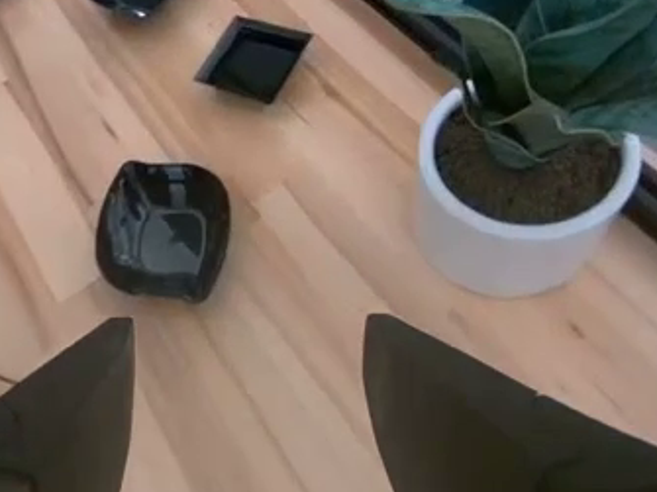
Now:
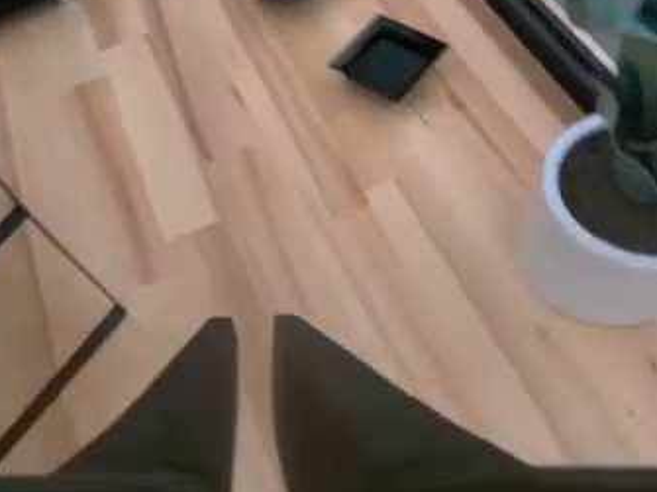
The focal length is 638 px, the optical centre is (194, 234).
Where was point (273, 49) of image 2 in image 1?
[137, 73]
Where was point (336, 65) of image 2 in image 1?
[202, 78]
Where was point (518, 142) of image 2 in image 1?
[399, 121]
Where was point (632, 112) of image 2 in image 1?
[484, 82]
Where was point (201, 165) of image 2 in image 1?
[83, 211]
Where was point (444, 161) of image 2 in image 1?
[329, 156]
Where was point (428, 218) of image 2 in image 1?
[324, 220]
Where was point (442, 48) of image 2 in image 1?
[307, 38]
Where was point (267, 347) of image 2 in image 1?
[183, 395]
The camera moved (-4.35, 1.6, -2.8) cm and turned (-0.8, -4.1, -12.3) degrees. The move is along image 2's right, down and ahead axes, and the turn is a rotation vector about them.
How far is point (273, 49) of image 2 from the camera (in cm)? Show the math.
In image 1: (137, 73)
Lens distortion: small
Without the rotation = (137, 73) rotated by (0.8, 4.1, 12.3) degrees = (219, 60)
Shift in x = 219 − 273 = -54 px
Pixels from centre = 219 − 194 = 25 px
Depth = (focal length × move right − pixels from centre × move ahead) ÷ shift = (638 × (-4.35) − 25 × (-2.8)) ÷ (-54) = (-2775.3 − (-70)) ÷ (-54) = -2705.3 ÷ (-54) = 50.1 cm
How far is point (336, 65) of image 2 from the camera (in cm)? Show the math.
In image 1: (202, 78)
Lens distortion: small
Without the rotation = (202, 78) rotated by (0.8, 4.1, 12.3) degrees = (282, 78)
Shift in x = 282 − 336 = -54 px
Pixels from centre = 282 − 194 = 88 px
Depth = (focal length × move right − pixels from centre × move ahead) ÷ shift = (638 × (-4.35) − 88 × (-2.8)) ÷ (-54) = (-2775.3 − (-246.4)) ÷ (-54) = -2528.9 ÷ (-54) = 46.8 cm
